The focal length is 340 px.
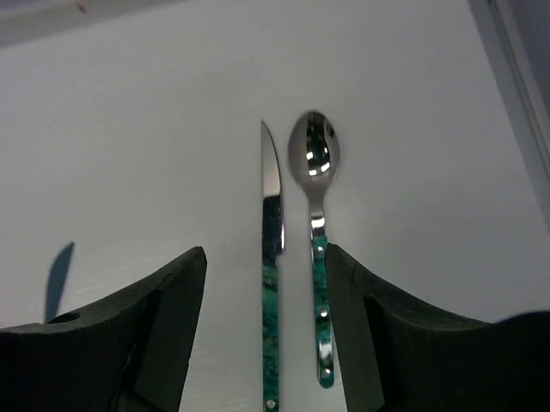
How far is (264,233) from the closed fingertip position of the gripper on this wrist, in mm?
122

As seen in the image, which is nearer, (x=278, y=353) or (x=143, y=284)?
(x=143, y=284)

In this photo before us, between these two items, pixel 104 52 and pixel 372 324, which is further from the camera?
pixel 104 52

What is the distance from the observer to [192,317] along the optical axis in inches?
4.87

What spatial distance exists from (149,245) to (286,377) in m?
0.150

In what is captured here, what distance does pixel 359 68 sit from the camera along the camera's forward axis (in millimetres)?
284

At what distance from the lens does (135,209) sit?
10.93 inches

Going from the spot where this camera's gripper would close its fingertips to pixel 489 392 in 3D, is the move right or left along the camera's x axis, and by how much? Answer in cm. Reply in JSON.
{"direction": "right", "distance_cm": 3.0}

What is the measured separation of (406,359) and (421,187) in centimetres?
24.2

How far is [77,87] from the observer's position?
0.947 ft

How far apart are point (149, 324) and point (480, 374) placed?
0.071m

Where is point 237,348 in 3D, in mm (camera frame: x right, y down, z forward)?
(-31, 110, 265)

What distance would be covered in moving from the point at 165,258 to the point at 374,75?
0.230 meters

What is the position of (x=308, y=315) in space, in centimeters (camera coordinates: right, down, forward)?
(2.5, 8.4, 26.6)

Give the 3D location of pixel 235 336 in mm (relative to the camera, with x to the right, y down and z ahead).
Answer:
(-33, 101, 266)

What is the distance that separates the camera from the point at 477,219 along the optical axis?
0.886ft

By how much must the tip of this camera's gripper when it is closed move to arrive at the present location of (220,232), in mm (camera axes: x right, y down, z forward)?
(-40, 0, 125)

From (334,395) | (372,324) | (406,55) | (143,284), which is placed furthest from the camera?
(406,55)

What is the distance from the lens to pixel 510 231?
0.881 feet

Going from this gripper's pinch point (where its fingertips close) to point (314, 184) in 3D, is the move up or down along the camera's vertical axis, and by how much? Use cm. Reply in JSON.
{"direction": "up", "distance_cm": 3.8}

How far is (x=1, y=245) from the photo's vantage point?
0.910 feet

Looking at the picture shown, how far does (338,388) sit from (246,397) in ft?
0.235

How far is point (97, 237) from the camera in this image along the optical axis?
0.276 metres

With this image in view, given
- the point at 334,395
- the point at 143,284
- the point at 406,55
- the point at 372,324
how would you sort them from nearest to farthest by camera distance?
1. the point at 372,324
2. the point at 143,284
3. the point at 334,395
4. the point at 406,55

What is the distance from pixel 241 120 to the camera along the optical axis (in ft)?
0.927

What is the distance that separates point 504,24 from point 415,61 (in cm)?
9.2
